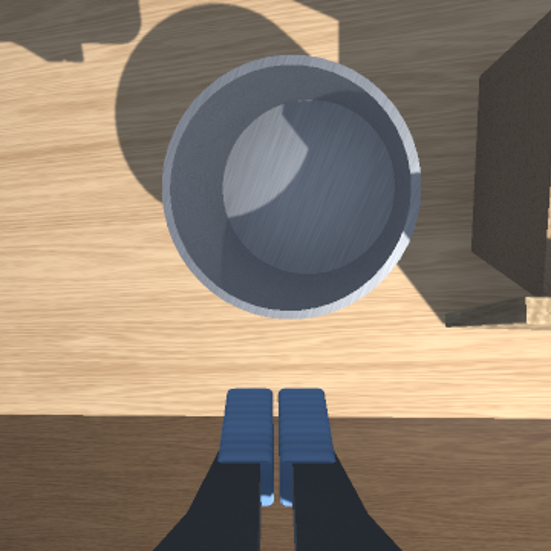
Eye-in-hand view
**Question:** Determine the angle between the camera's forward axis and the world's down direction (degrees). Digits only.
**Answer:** 14

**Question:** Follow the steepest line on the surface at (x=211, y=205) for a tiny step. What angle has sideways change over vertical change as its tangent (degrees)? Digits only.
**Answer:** 3

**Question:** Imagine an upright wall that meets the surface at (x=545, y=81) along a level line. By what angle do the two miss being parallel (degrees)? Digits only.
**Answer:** 0

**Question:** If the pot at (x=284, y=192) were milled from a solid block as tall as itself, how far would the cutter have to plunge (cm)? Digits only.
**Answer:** 9.0

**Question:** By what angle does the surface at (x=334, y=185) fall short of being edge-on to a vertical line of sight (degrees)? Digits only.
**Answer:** 90

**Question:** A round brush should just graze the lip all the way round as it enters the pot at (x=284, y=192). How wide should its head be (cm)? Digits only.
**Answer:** 11.7

